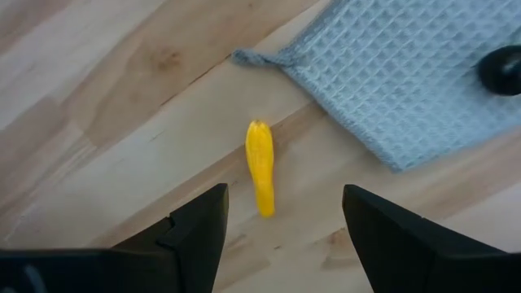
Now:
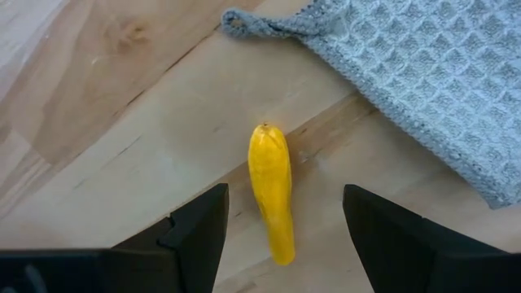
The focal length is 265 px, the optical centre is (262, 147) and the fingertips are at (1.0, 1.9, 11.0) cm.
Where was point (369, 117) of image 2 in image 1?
[321, 117]
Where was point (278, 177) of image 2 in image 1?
[265, 155]
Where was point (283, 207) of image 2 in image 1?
[269, 175]
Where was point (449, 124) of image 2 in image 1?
[367, 122]
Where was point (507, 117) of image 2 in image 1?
[397, 118]
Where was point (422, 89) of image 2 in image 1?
[353, 100]
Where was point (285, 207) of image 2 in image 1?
[270, 175]
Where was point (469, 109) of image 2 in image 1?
[378, 113]
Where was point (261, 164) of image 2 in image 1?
[255, 146]
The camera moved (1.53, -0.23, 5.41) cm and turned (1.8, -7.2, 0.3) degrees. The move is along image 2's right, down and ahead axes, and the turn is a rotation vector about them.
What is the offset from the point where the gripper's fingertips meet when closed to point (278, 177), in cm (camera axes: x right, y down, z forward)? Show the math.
In image 1: (265, 155)
Lens distortion: small
Corrected for the turn = (265, 155) rotated by (-1.8, 7.2, -0.3) degrees = (299, 163)
Disparity in x = 299 - 278 = 21 px
Pixels from centre = 299 - 262 = 37 px
Depth = (focal length * move right - pixels from centre * move ahead) / disparity = (265 * 1.53 - 37 * 5.41) / 21 = (405.45 - 200.17) / 21 = 205.28 / 21 = 9.8 cm
Right of the camera = (x - centre x) * depth / focal length = (278 - 262) * 9.8 / 265 = 0.6 cm
Down from the camera = (y - centre y) * depth / focal length = (177 - 147) * 9.8 / 265 = 1.1 cm
From the fingertips = (right, down, depth) - fingertips = (0.6, 1.1, 9.8) - (1.0, 1.9, 11.0) = (-0.4, -0.8, -1.2) cm
Between the fingers? maybe
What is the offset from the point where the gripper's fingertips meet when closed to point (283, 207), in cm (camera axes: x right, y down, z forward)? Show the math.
In image 1: (269, 175)
Lens distortion: small
Corrected for the turn = (269, 175) rotated by (-1.8, 7.2, -0.3) degrees = (303, 184)
Disparity in y = 184 - 207 = -23 px
Pixels from centre = 184 - 147 = 37 px
Depth = (focal length * move down - pixels from centre * move ahead) / disparity = (265 * (-0.23) - 37 * 5.41) / (-23) = (-60.95 - 200.17) / (-23) = -261.12 / (-23) = 11.4 cm
Right of the camera = (x - centre x) * depth / focal length = (283 - 262) * 11.4 / 265 = 0.9 cm
Down from the camera = (y - centre y) * depth / focal length = (207 - 147) * 11.4 / 265 = 2.6 cm
From the fingertips = (right, down, depth) - fingertips = (0.9, 2.6, 11.4) - (1.0, 1.9, 11.0) = (-0.1, 0.7, 0.4) cm
Between the fingers? yes
